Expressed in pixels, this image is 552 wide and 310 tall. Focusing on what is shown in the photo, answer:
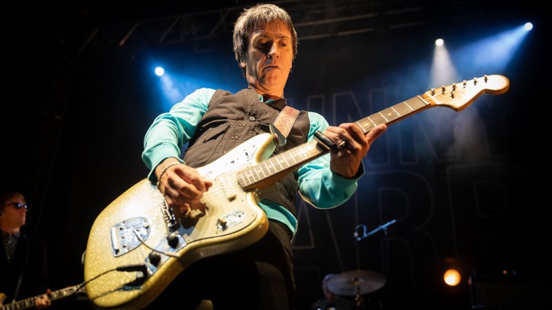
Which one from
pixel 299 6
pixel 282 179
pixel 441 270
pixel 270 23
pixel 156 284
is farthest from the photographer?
pixel 299 6

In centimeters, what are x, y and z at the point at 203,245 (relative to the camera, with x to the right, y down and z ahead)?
(-33, 41, 180)

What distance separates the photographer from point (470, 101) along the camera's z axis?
2402 mm

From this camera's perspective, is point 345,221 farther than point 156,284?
Yes

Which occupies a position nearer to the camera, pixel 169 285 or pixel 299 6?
pixel 169 285

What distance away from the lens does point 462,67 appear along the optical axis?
766 cm

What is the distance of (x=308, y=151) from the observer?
2.14 metres

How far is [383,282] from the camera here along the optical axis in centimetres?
668

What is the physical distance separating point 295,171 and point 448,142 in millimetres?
5727

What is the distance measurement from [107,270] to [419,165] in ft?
21.5

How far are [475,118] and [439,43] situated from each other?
64.1 inches

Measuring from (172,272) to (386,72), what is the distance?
7097mm

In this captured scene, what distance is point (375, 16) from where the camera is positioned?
7699mm

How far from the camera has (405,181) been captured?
7.39 meters

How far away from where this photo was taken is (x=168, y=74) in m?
8.73

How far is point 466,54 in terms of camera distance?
7695 mm

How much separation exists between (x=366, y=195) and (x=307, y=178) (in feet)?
17.1

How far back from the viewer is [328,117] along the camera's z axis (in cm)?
802

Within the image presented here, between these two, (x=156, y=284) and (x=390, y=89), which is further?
(x=390, y=89)

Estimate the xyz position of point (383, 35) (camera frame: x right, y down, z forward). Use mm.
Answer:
(2180, -2416, 7957)

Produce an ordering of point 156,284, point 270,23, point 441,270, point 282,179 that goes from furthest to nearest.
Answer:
1. point 441,270
2. point 270,23
3. point 282,179
4. point 156,284

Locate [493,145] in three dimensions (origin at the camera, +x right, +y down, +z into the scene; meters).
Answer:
(3.98, -0.17, 7.21)

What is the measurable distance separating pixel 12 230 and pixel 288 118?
6034 mm
